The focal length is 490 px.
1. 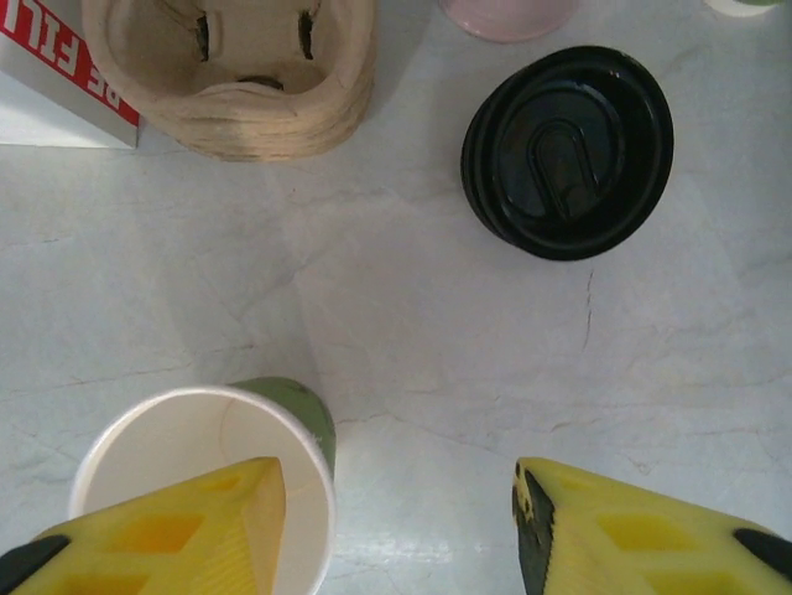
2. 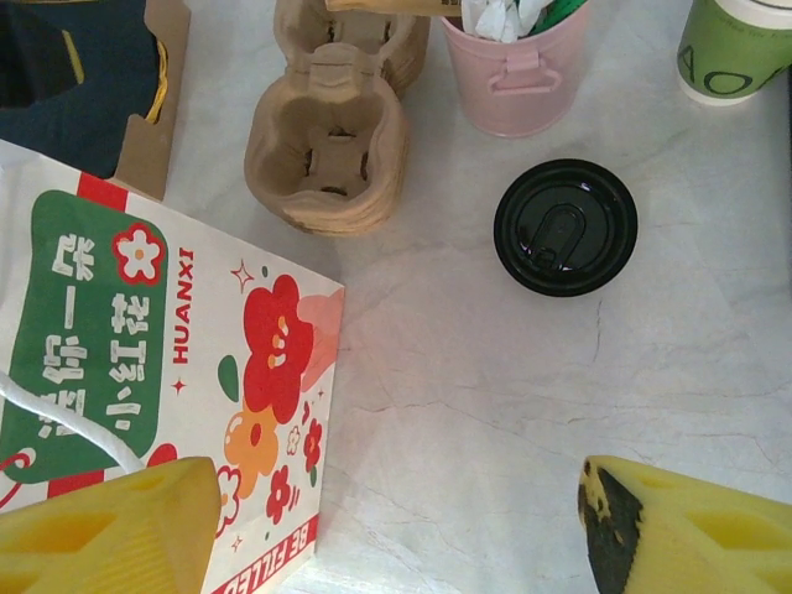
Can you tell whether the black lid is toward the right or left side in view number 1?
right
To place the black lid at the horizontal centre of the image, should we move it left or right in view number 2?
left
